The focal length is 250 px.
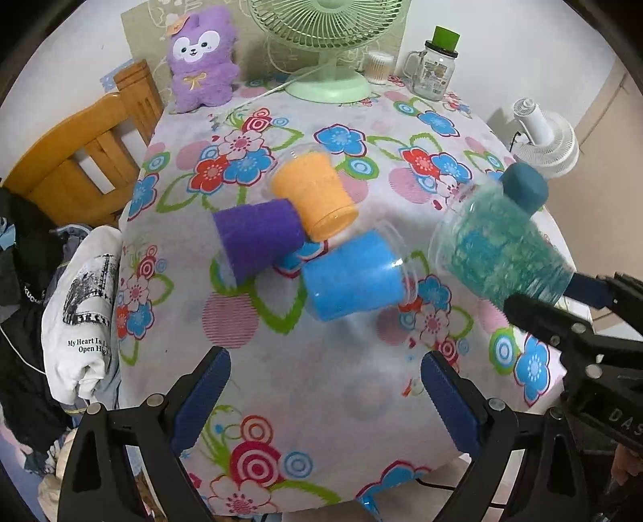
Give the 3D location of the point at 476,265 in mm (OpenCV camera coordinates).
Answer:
(82, -8, 115)

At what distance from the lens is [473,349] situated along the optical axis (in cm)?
22.2

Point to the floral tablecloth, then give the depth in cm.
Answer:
(321, 369), 21.0 cm

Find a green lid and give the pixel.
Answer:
(446, 39)

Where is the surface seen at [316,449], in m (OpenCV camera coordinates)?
(-0.007, 0.152, 0.183)

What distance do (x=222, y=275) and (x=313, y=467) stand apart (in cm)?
20.6

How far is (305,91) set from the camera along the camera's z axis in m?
0.354

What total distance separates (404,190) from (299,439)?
0.302 meters

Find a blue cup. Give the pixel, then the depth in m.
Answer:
(354, 276), 0.180 m

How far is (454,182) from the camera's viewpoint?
1.002 feet

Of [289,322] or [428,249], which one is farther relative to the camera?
[428,249]

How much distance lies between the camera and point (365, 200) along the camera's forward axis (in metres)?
0.278

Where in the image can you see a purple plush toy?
[200, 64]

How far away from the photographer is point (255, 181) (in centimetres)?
28.2

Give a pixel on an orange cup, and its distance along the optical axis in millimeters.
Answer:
(316, 197), 212 millimeters

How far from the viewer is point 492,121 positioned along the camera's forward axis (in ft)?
2.007

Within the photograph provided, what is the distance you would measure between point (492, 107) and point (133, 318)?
3.554 feet

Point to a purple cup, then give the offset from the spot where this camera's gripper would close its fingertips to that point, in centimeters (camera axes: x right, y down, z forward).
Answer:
[257,238], offset (-5.3, -6.7, 6.0)

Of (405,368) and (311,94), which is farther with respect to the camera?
(311,94)

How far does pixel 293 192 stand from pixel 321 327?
0.412 ft

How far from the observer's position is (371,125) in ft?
1.108

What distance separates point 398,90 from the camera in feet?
1.332
